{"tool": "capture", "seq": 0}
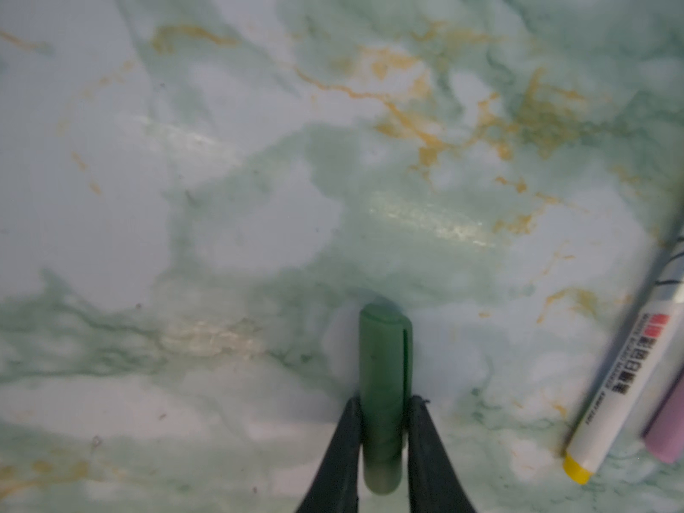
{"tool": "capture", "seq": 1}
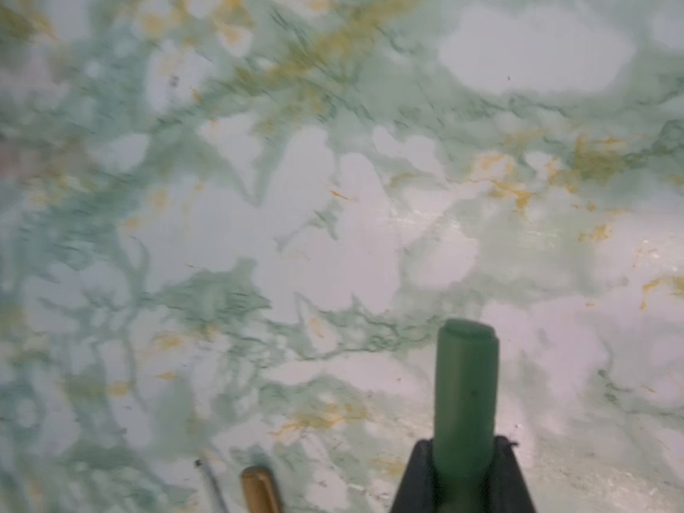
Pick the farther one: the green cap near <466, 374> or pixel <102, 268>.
Pixel <102, 268>, it's more distant.
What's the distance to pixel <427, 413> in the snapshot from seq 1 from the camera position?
Its depth is about 203 mm.
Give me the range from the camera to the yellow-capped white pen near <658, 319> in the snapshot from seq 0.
I'd estimate 80 mm.
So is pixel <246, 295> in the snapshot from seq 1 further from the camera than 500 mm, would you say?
No
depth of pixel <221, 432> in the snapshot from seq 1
296 mm or so.
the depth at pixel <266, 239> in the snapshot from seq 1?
Depth: 256 mm.
